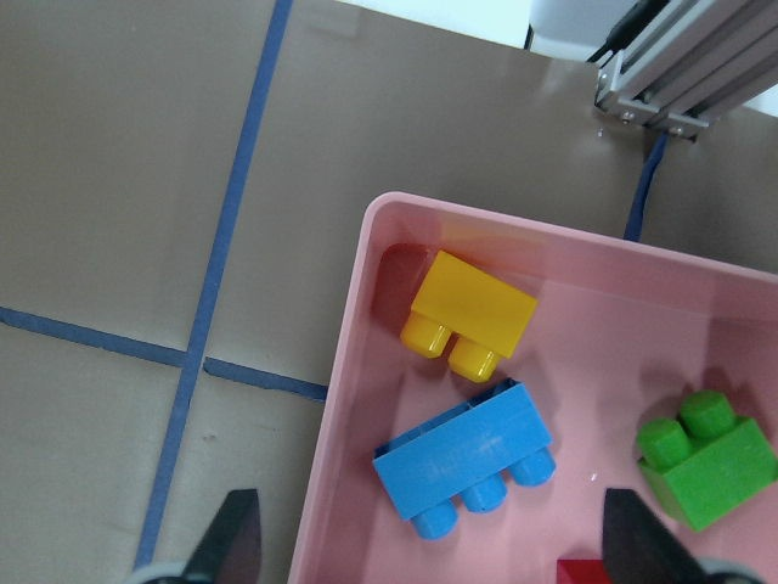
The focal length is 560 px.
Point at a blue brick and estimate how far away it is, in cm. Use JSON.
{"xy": [457, 453], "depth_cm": 31.4}
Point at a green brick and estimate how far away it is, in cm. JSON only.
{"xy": [706, 462], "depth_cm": 31.7}
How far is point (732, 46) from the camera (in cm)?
25.7
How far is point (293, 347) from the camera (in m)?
0.35
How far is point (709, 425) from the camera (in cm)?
32.4
